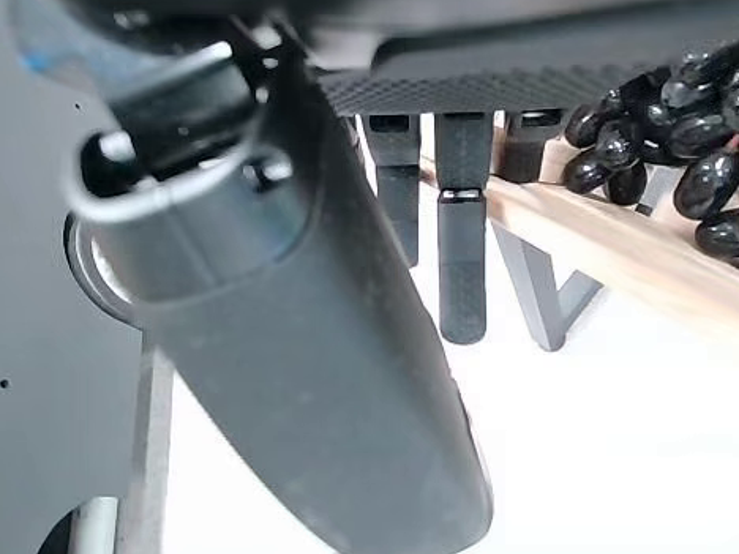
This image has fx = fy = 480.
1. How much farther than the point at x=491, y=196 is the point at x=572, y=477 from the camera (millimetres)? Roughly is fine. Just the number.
284
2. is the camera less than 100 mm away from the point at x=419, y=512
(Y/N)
Y
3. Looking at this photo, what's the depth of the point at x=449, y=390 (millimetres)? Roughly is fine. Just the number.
71
